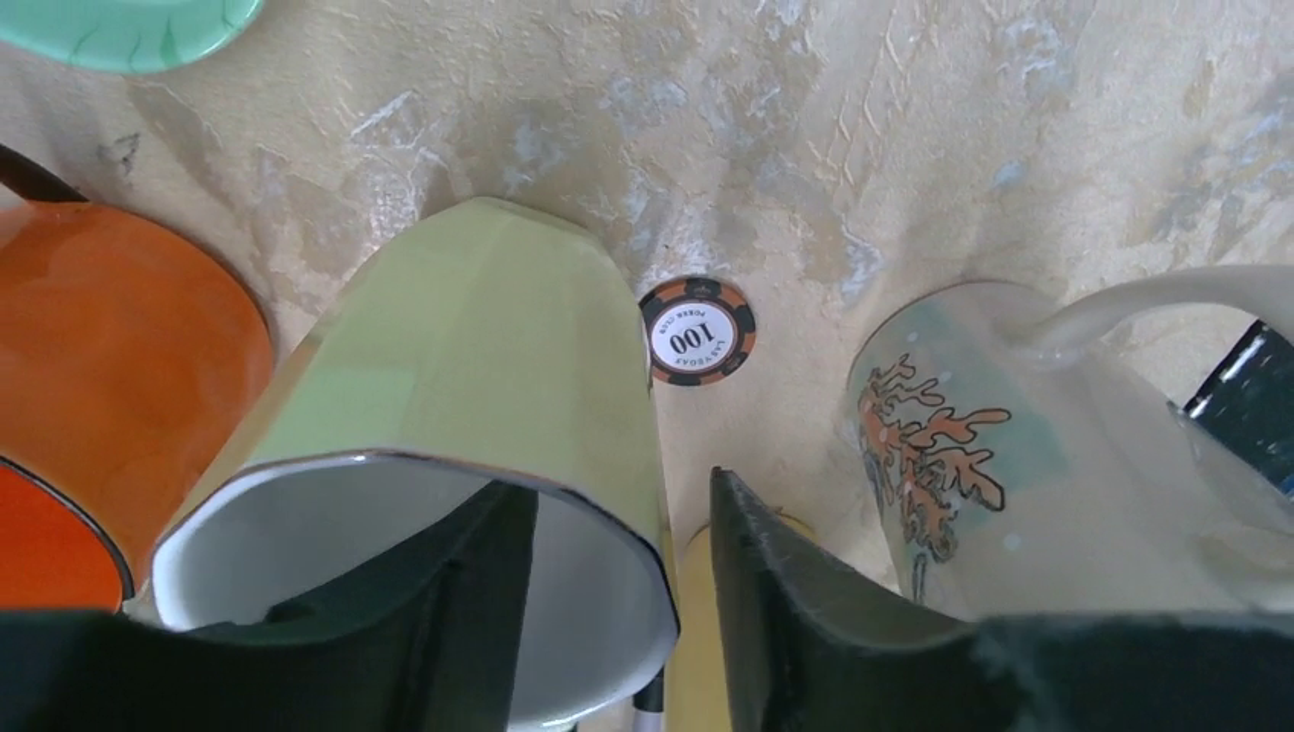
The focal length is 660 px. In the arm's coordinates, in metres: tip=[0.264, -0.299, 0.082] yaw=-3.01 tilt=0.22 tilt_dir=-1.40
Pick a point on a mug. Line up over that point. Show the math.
Mug: at (136, 359)
Spot straight below the gripper: (632, 320)
Offset right in the picture ≈ -0.113 m
Offset up in the picture ≈ 0.019 m, after correcting for the viewing angle (in raw pixels, the point is below the landing spot)
Picture right, in the arm's axes = (cos(yaw), sin(yaw)) = (cos(-3.01), sin(-3.01)) = (-0.991, -0.131)
Picture up, in the arm's axes = (-sin(yaw), cos(yaw)) = (0.131, -0.991)
Move = offset right × picture right + offset up × picture up = -0.113 × (-0.991, -0.131) + 0.019 × (0.131, -0.991) = (0.114, -0.004) m
Target = tip + move = (0.264, -0.299) + (0.114, -0.004) = (0.378, -0.303) m
Length of the move = √(0.114² + (-0.004)²) = 0.114 m
Lined up before the move (within 0.02 m)? 0.114 ≥ 0.02, so no
